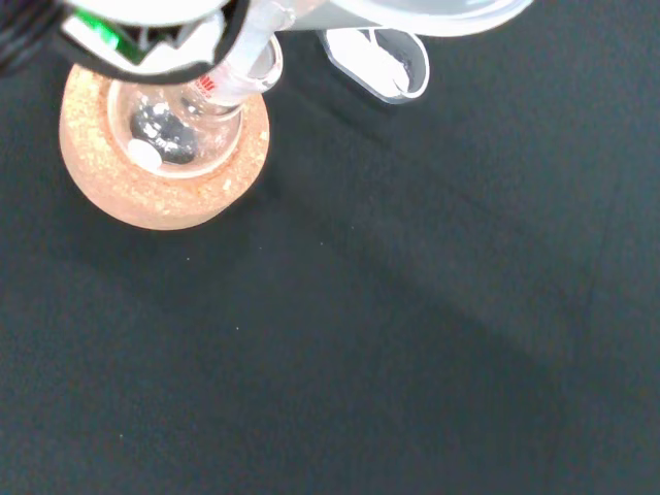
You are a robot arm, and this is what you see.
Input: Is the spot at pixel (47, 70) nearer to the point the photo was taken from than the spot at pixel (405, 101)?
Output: yes
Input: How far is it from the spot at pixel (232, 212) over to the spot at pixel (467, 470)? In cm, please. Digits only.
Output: 16.8
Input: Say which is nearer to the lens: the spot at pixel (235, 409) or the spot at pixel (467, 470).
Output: spot at pixel (235, 409)
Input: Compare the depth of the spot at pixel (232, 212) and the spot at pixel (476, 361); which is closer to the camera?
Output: spot at pixel (232, 212)
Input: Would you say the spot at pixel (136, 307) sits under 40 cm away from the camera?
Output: yes
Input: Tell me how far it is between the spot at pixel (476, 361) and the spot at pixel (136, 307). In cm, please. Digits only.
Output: 17.0
